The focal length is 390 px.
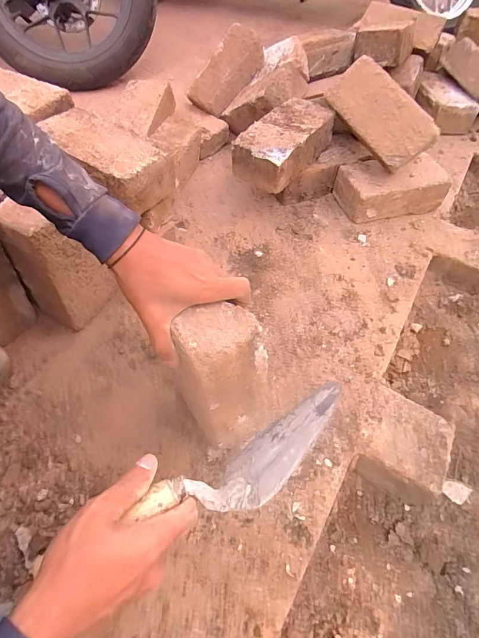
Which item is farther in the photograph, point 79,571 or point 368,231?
point 368,231

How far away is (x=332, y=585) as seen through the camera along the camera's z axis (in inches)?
20.38

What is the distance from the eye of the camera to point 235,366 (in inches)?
14.47

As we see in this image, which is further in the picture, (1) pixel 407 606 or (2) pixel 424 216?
(2) pixel 424 216

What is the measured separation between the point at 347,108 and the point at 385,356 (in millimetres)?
469

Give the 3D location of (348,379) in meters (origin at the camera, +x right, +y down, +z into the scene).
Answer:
(0.156, 0.080, 0.589)

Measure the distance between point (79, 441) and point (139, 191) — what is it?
13.28 inches

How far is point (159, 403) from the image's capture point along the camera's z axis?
1.789 ft

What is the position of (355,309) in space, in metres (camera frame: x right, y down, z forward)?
(0.194, -0.025, 0.665)

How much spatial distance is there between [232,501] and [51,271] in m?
0.343

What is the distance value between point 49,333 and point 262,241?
411 mm

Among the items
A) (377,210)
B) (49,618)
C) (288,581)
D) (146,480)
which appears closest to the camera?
(49,618)

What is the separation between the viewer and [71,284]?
52.8cm

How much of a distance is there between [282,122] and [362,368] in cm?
46.9

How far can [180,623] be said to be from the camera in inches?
16.81

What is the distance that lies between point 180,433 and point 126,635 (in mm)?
195

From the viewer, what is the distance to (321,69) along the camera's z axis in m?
0.944

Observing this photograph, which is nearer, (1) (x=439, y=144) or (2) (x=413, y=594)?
(2) (x=413, y=594)

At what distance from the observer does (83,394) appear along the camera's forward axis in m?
0.547

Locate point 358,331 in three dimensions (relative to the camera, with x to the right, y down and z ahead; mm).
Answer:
(188, 11, 637)

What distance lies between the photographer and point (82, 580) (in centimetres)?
29.1

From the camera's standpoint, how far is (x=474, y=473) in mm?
596

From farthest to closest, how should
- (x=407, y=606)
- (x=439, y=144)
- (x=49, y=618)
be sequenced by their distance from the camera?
(x=439, y=144) → (x=407, y=606) → (x=49, y=618)
